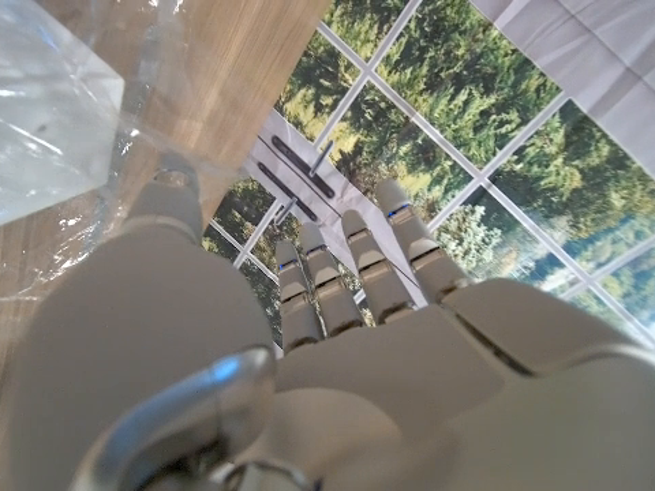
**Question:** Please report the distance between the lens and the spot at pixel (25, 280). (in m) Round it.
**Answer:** 0.22

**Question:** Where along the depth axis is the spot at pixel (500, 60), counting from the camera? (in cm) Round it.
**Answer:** 37

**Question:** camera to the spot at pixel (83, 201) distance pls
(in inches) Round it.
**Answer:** 9

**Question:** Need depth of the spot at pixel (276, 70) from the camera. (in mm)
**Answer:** 377

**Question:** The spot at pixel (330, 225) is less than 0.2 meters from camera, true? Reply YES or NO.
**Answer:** NO

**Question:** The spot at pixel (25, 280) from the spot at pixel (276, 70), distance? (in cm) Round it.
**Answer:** 32

